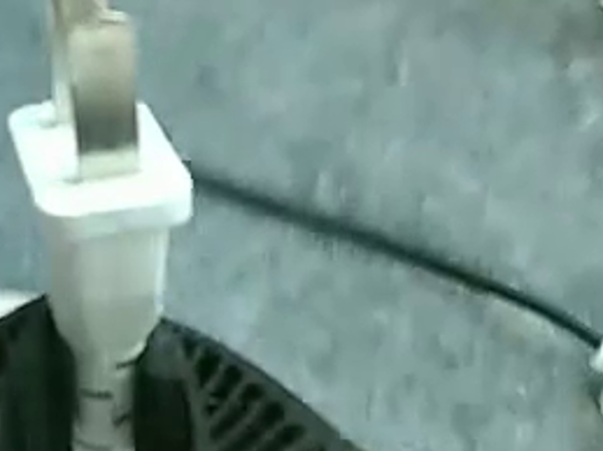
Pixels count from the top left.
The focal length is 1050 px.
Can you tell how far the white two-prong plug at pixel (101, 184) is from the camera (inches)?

4 in

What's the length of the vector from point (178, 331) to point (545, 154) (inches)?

7 in

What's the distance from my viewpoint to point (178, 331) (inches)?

5 in

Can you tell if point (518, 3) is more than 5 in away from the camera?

yes

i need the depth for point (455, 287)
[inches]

10 in

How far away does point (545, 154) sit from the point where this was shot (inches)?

11 in

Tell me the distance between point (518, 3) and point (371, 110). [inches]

2 in

